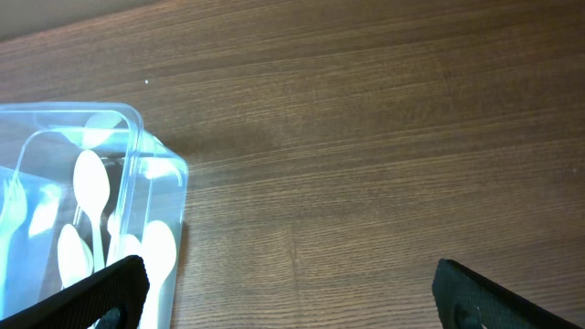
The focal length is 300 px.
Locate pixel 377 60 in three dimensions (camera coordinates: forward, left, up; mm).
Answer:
(291, -86, 101)

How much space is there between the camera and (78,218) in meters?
0.28

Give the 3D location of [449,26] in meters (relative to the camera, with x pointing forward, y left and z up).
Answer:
(0.291, -0.158, 0.135)

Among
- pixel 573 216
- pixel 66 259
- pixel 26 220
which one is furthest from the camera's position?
pixel 26 220

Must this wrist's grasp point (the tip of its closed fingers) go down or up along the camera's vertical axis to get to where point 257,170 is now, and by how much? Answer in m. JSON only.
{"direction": "up", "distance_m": 0.028}

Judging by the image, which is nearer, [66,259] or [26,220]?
[66,259]

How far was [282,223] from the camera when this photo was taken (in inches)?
10.37

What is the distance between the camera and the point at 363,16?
30.5 cm

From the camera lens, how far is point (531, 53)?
275 mm

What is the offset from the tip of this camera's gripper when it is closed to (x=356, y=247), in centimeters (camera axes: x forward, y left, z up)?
(15.6, -5.7, -3.6)

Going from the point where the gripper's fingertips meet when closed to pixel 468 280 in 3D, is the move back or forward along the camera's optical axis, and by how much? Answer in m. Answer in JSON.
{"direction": "back", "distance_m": 0.017}

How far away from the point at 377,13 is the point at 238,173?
21.6 centimetres

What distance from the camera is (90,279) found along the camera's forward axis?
0.243ft

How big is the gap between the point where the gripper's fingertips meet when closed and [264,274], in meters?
0.17

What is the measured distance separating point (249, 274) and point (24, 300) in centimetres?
21.4

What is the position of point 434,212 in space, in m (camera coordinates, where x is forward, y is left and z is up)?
(0.251, -0.123, -0.042)

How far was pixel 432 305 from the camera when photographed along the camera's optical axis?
0.23 metres

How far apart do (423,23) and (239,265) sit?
0.962ft

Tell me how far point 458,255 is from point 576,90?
0.18m

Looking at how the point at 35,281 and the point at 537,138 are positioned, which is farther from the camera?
the point at 35,281

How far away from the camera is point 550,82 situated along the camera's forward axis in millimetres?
266

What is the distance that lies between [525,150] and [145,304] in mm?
358

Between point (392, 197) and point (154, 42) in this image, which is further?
point (154, 42)

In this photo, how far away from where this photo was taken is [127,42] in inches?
13.09

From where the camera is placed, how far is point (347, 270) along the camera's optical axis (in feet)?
0.81

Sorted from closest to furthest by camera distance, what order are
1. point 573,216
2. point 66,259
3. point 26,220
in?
1. point 573,216
2. point 66,259
3. point 26,220

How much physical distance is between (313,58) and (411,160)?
139 millimetres
